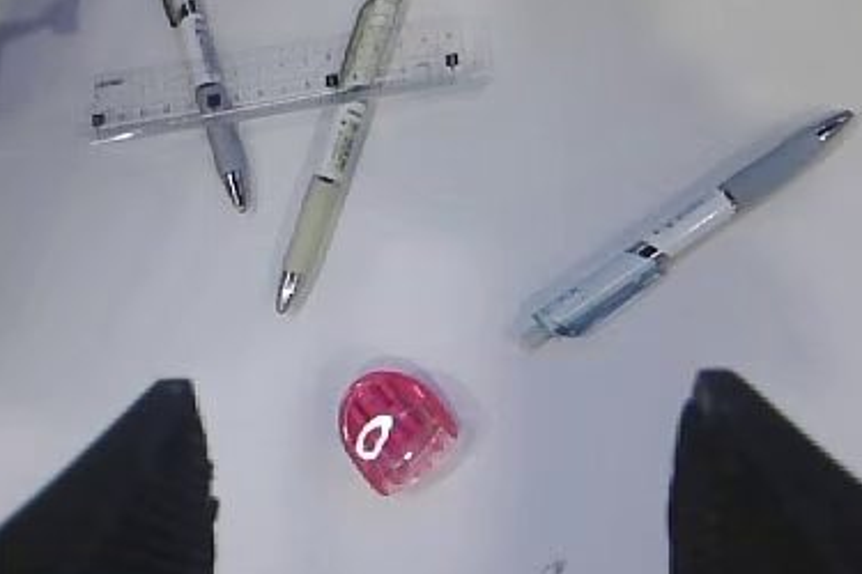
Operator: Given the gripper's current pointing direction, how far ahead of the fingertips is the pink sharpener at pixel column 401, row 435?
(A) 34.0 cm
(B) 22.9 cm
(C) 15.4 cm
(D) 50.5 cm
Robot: B
